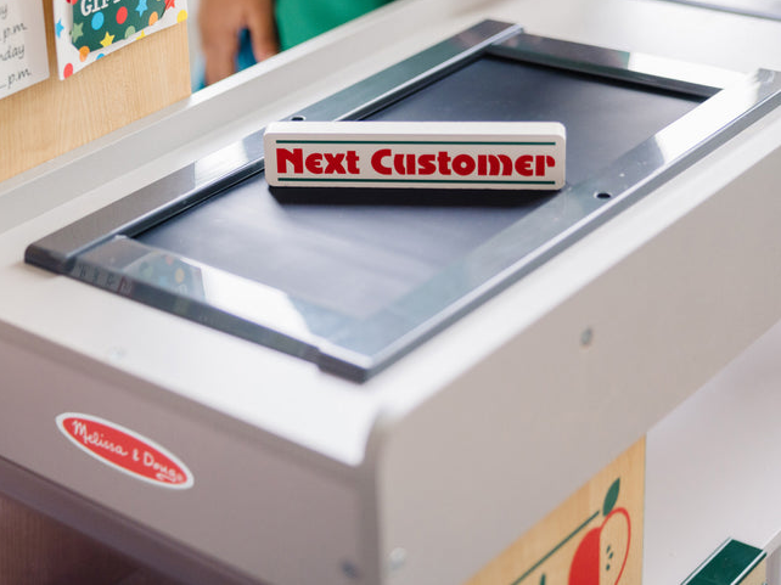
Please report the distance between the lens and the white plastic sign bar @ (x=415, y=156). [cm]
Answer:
Depth: 102.8 cm.
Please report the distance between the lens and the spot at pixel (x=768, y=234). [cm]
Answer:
Depth: 107.7 cm.
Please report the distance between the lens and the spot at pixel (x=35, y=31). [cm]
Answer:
Depth: 101.5 cm.
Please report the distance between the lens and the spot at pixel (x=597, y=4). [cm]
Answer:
Depth: 133.4 cm.
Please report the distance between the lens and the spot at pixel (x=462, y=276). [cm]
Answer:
Depth: 93.1 cm.
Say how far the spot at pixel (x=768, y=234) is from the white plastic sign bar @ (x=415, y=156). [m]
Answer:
That's roughly 0.209 m.
